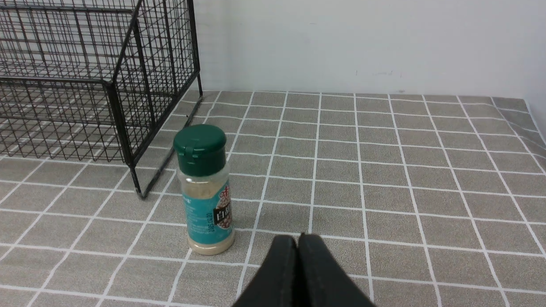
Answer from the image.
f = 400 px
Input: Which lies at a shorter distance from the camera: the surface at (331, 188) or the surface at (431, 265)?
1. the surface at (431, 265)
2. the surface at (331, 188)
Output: 1.
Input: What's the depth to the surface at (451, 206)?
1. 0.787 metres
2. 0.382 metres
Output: 2.
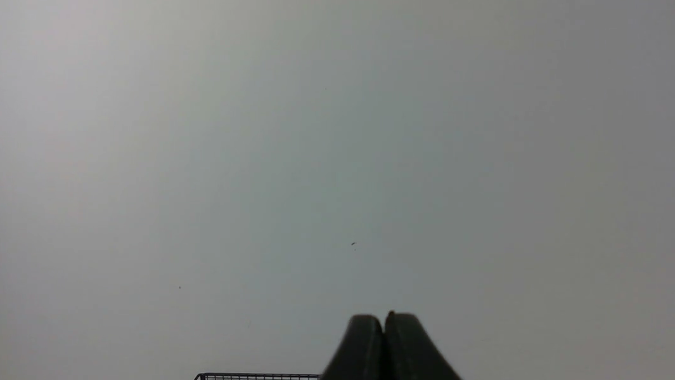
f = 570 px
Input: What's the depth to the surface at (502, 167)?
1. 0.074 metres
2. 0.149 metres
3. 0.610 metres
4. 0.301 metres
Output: 3.
